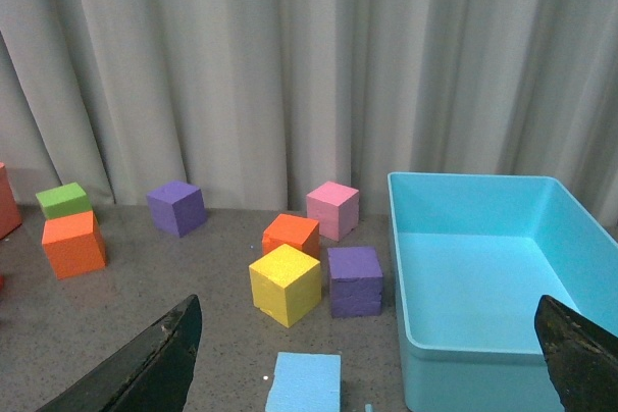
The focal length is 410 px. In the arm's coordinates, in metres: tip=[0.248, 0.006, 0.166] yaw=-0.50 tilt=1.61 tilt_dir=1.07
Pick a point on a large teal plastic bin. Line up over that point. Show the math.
Large teal plastic bin: at (478, 384)
Going straight down, the gripper lands: below the picture
Error right in the picture ≈ 0.112 m
Error up in the picture ≈ 0.152 m
Picture right, in the arm's axes = (cos(yaw), sin(yaw)) = (cos(-0.50), sin(-0.50)) = (0.878, -0.479)
Picture up, in the arm's axes = (-sin(yaw), cos(yaw)) = (0.479, 0.878)
Move = error right * picture right + error up * picture up = 0.112 * (0.878, -0.479) + 0.152 * (0.479, 0.878) = (0.171, 0.080) m
Target = tip + move = (0.248, 0.006) + (0.171, 0.080) = (0.419, 0.086) m
Distance to move = sqrt(0.171^2 + 0.080^2) = 0.189 m
Already lined up (within 0.02 m)? 0.189 >= 0.02, so no
